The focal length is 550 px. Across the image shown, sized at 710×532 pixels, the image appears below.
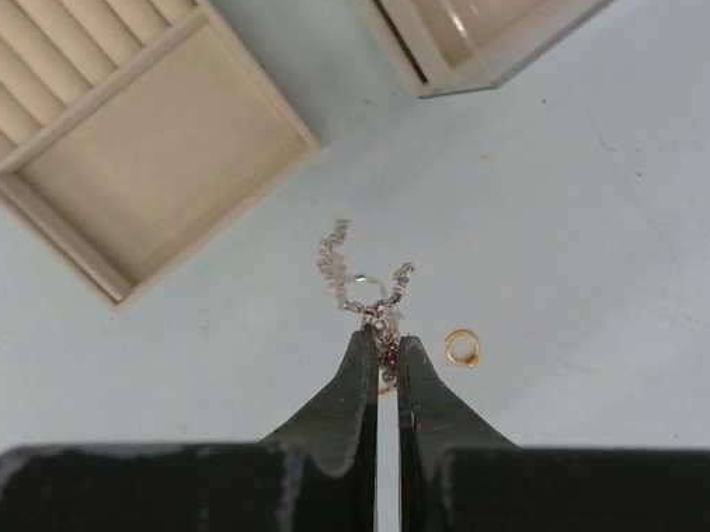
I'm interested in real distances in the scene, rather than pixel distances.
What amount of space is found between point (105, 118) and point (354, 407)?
0.24m

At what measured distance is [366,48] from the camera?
0.29 m

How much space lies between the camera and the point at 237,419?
33.5 centimetres

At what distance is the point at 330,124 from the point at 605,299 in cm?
21.2

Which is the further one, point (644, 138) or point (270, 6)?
point (644, 138)

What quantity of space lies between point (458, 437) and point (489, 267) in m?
0.27

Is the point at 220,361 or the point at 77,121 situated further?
the point at 220,361

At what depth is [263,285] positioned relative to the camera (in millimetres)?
316

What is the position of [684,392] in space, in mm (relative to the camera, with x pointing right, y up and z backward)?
(242, -93, -383)

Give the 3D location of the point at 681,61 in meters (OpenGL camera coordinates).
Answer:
(0.199, 0.125, -0.321)

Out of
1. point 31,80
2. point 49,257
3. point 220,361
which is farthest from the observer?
point 220,361

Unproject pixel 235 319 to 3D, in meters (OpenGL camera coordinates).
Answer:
(-0.068, -0.031, -0.319)

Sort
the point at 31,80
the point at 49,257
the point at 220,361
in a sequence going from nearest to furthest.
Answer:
the point at 31,80
the point at 49,257
the point at 220,361

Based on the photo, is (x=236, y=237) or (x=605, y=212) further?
(x=605, y=212)

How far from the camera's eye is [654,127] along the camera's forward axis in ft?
1.08

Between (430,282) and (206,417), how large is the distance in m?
0.16

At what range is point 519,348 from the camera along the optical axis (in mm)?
352

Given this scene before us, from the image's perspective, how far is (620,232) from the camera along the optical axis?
1.123 feet

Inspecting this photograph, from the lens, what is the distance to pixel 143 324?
31.2 centimetres

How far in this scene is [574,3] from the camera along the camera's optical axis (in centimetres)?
23.2

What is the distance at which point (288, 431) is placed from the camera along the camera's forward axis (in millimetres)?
82

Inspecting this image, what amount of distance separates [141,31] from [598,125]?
10.02 inches

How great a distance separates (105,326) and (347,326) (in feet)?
0.44
